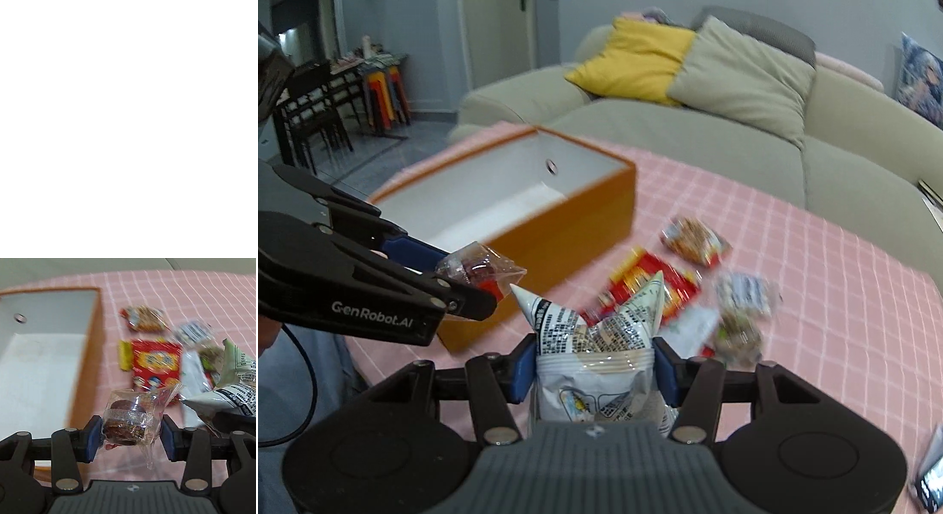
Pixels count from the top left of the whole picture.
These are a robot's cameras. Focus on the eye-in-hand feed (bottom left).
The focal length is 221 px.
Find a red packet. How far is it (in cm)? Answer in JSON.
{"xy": [157, 363], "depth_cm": 35.5}
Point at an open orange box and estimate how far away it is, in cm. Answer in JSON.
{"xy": [84, 360], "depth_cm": 25.7}
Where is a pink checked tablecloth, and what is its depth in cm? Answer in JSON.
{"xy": [235, 304], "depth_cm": 52.4}
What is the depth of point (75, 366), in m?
0.384
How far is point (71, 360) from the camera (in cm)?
39.1
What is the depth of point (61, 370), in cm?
37.7
